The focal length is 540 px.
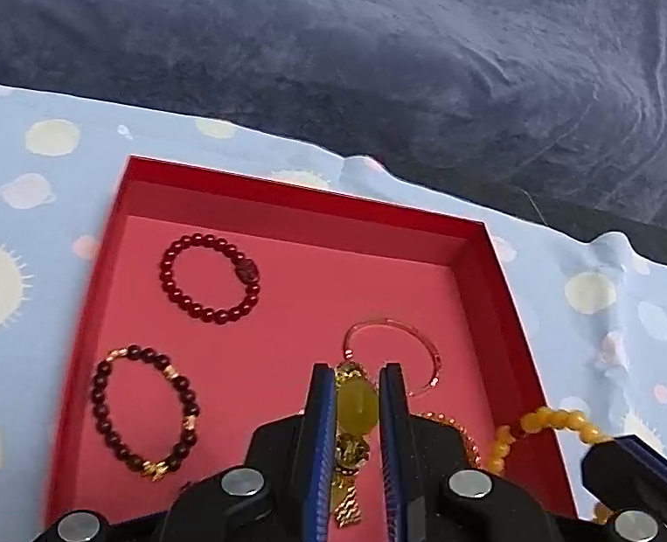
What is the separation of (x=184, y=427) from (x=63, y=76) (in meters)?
0.69

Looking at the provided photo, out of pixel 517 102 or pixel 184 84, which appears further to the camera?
pixel 517 102

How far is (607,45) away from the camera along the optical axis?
1.06 m

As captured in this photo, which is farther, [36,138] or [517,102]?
[517,102]

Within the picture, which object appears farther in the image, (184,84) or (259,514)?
(184,84)

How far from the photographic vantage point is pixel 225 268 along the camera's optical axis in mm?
331

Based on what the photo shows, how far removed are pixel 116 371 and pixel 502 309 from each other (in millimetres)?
231

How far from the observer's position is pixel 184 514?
74 mm

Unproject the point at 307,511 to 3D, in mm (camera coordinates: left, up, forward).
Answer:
(4, -37, 77)

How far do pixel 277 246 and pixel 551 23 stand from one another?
100.9 cm

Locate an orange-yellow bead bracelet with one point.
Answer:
[547,422]

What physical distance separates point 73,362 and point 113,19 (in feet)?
2.19

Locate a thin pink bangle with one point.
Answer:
(425,343)

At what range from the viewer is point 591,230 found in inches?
19.87

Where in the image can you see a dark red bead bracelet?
(210, 278)

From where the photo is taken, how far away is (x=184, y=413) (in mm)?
261

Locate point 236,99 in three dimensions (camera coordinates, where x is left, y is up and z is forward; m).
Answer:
(0.154, 0.267, 0.804)

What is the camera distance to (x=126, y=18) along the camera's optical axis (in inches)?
27.44

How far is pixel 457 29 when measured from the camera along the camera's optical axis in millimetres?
885

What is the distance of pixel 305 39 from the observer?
0.77 m

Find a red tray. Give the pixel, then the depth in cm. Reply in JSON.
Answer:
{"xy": [285, 195], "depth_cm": 33.1}
